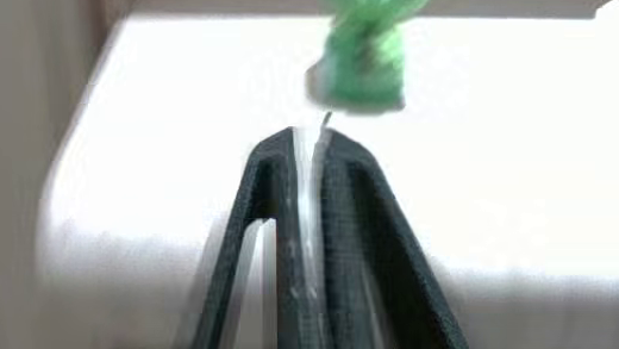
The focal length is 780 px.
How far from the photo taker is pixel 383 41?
1.180 feet

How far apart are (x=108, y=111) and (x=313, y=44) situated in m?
0.13

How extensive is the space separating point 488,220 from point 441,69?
13.5 cm

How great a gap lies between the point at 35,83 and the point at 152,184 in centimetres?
43.6

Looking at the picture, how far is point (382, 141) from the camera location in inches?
14.50

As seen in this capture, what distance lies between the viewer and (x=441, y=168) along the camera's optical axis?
0.35 m

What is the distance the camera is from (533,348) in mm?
309

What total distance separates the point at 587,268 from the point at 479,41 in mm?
192

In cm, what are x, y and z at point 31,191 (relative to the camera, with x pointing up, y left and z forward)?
(-1.7, 29.1, 79.1)

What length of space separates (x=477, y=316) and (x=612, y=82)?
176 mm

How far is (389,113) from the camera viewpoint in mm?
390

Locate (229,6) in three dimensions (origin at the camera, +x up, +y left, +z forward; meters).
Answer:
(0.111, 0.054, 0.514)

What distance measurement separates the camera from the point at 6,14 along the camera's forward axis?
682 millimetres

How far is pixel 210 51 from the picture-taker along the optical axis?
1.487 ft

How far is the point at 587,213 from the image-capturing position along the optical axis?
0.32 metres

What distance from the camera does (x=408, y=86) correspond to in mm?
414

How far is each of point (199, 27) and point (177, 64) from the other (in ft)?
0.17

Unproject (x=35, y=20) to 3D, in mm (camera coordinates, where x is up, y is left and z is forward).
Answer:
(139, 249, 686)
